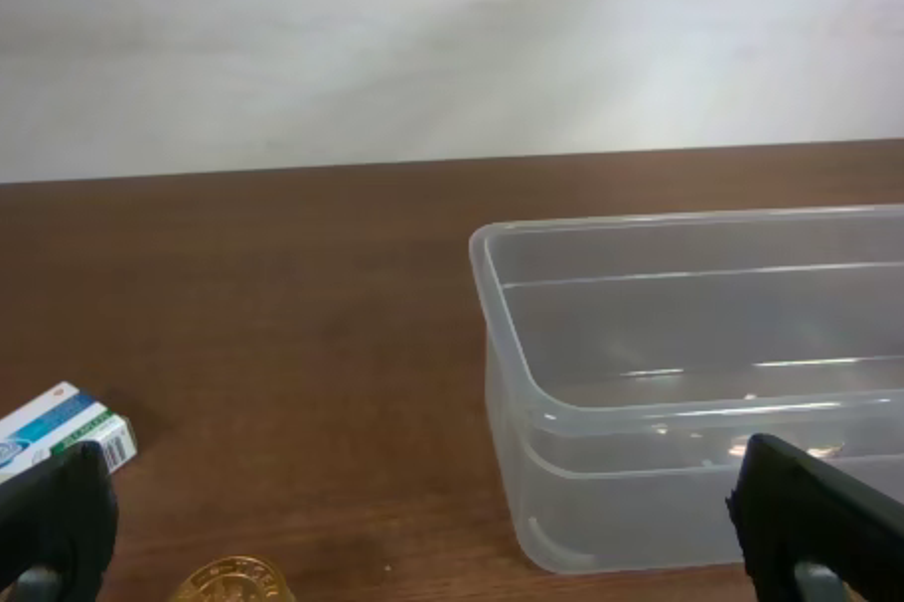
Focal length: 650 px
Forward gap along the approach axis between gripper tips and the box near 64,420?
About 6.4 inches.

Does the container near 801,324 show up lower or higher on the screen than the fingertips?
Higher.

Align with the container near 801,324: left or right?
Right.

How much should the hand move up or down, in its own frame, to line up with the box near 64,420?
5.3 inches down.

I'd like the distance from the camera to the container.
About 13.9 inches.

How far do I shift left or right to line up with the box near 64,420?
6.8 inches to the left.

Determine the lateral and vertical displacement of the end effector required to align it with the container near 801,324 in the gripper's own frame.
8.1 inches to the right, then 4.8 inches down.

